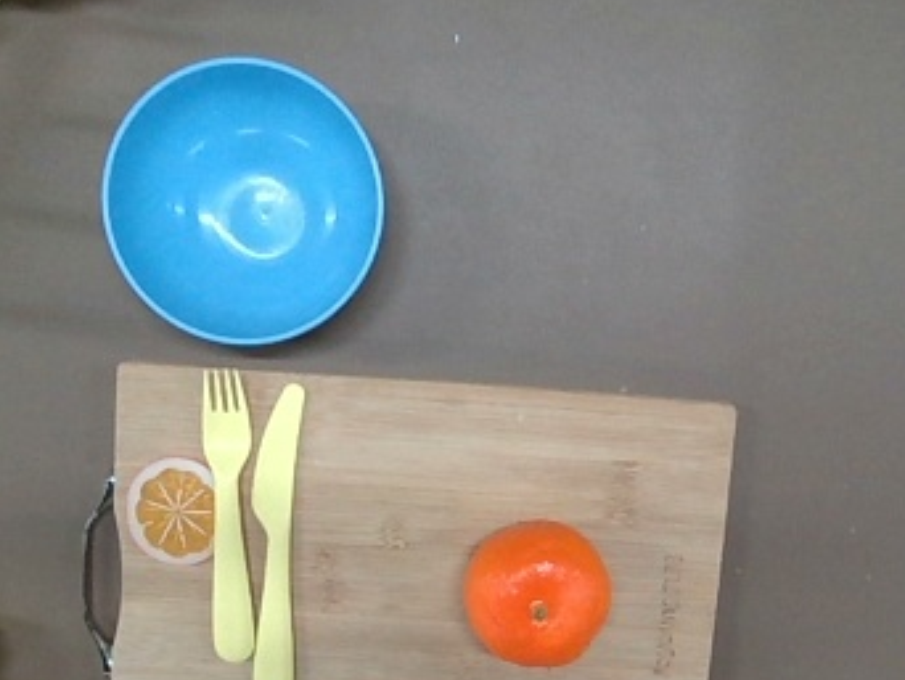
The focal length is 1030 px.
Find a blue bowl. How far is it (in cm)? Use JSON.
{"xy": [242, 175], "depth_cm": 52.3}
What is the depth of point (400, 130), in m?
0.535
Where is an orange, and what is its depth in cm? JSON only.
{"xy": [535, 580], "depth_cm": 49.7}
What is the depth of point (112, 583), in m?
0.565
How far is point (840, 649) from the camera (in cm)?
57.7
